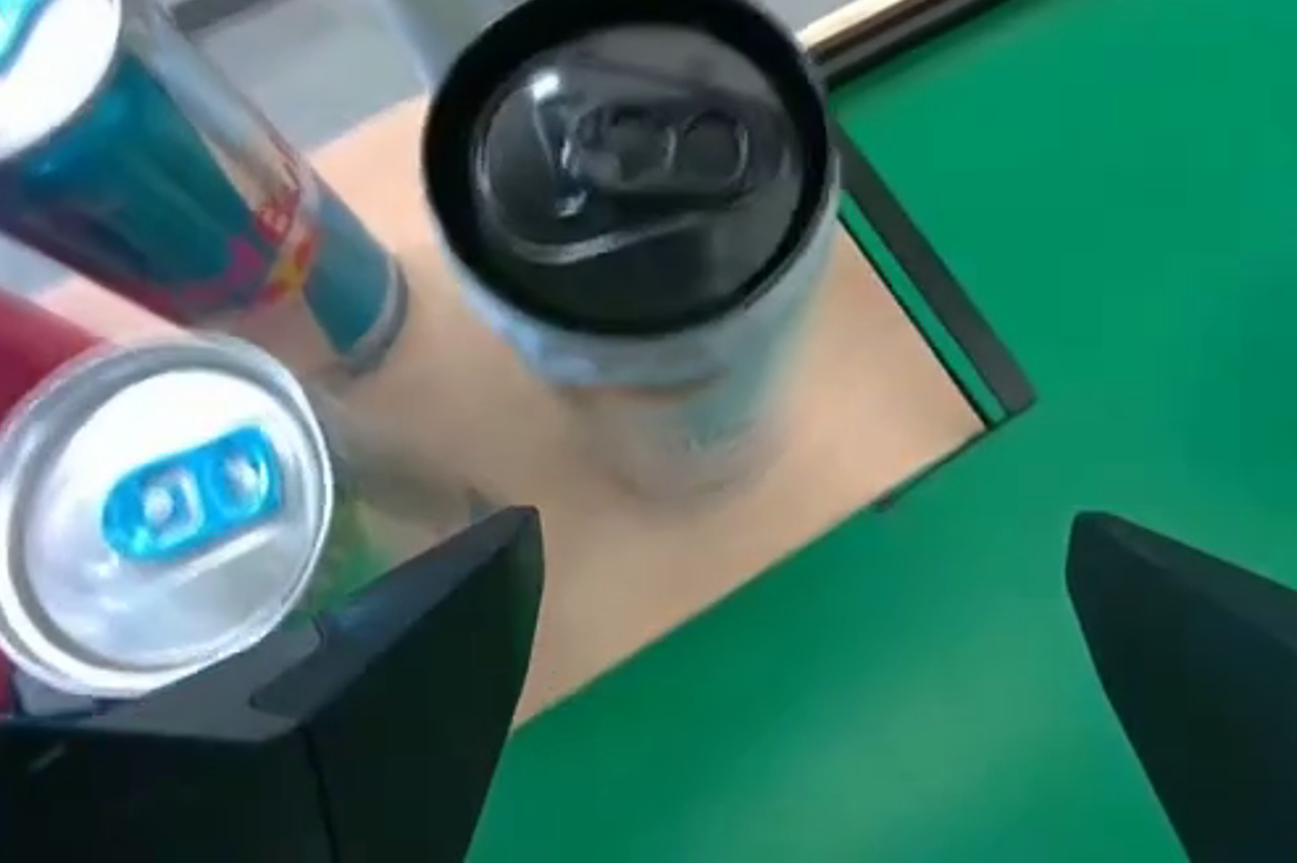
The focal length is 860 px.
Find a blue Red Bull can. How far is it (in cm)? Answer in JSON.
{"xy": [72, 127], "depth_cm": 13.9}
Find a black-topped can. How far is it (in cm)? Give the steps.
Location: (632, 164)
Edge pixels: (511, 342), (813, 77)
Apparent size = √((813 − 511)² + (342 − 77)²) = 402 px
Real size ≈ 5.5 cm
Depth = focal length × real size / apparent size = 860 × 5.5 / 402 = 11.8 cm
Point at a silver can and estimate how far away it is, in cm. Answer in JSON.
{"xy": [188, 509], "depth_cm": 12.1}
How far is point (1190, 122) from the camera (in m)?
0.453
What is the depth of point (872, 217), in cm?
24.6
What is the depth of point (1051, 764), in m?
0.370
